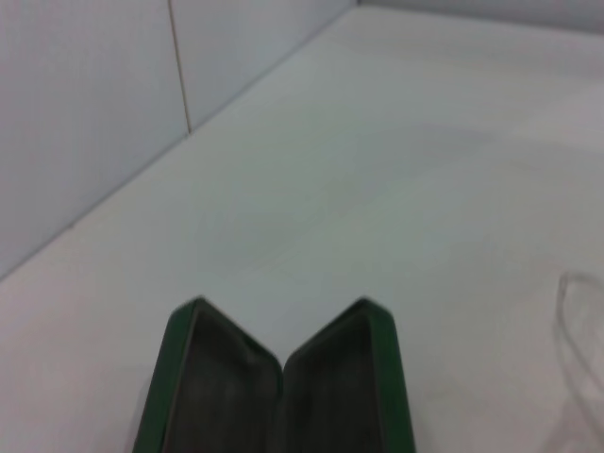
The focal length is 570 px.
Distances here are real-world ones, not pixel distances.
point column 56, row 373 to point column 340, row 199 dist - 215 mm
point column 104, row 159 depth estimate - 401 mm
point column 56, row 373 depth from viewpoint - 296 mm
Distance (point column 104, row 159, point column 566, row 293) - 308 mm
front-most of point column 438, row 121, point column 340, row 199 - point column 340, row 199
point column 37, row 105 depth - 335 mm
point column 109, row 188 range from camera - 415 mm
